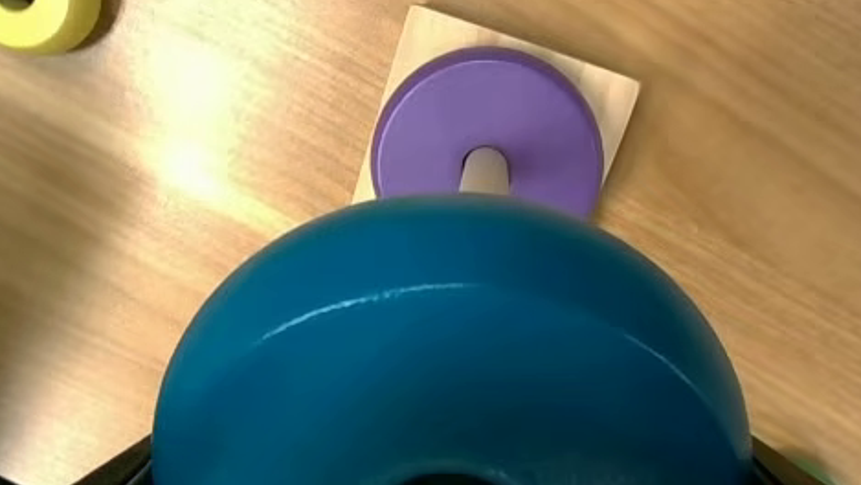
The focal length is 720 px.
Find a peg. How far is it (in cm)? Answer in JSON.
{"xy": [485, 169], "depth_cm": 20.9}
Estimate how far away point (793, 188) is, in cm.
26.9
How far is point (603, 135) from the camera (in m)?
0.247
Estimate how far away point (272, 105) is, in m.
0.272
